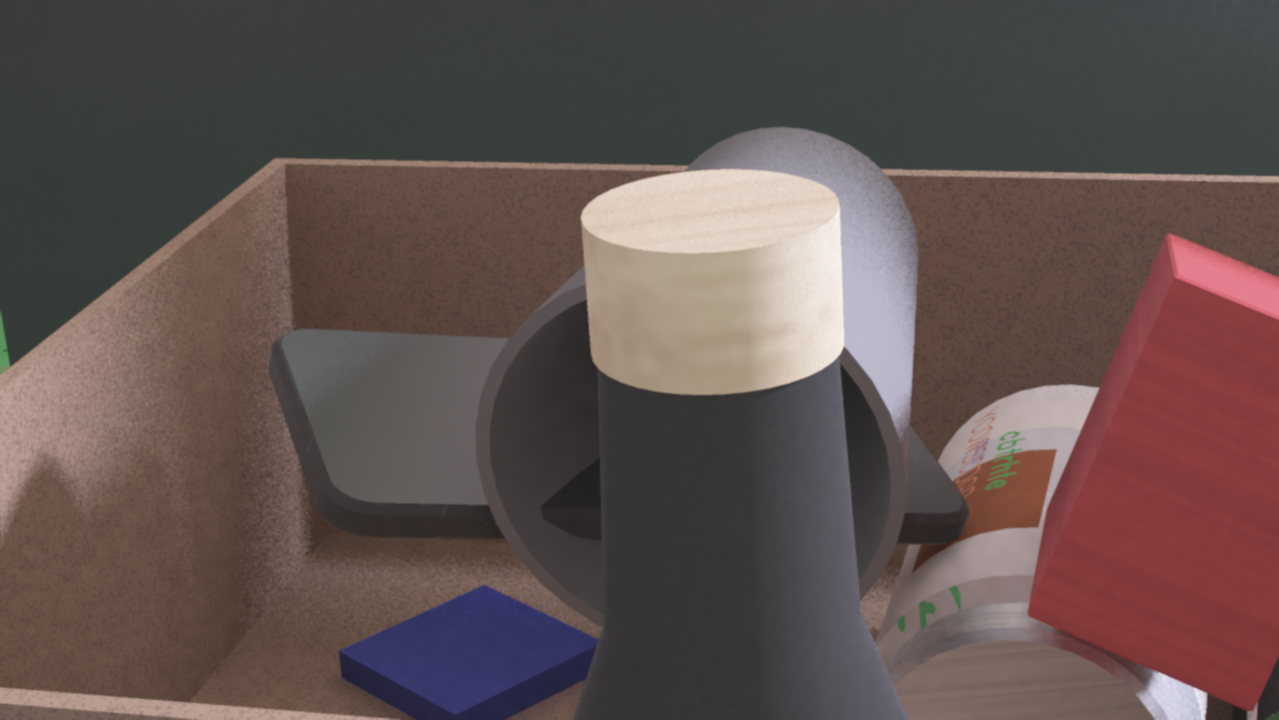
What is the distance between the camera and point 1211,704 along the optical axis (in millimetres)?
611

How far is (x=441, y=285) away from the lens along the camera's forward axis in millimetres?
694

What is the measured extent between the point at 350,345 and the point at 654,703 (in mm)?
268

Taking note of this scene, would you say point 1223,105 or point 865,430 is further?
point 1223,105

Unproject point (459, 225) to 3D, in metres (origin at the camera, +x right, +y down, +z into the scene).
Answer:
(-0.051, -0.038, 0.685)

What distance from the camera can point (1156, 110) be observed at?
1067mm

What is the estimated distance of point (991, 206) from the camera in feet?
2.111

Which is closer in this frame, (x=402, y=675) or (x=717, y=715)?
(x=717, y=715)

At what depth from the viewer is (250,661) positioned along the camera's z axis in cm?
66.3

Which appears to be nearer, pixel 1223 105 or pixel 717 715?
pixel 717 715

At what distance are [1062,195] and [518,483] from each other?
0.670 feet

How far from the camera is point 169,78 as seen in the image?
3.517ft

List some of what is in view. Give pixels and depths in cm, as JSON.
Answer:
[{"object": "tile", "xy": [470, 659], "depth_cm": 64.0}]

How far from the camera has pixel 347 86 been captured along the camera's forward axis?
42.19 inches

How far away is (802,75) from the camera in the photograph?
1.065m

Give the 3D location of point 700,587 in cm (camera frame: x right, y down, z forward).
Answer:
(0.7, 2.7, 28.3)

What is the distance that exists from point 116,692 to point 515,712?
101 mm

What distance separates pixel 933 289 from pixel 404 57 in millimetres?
463
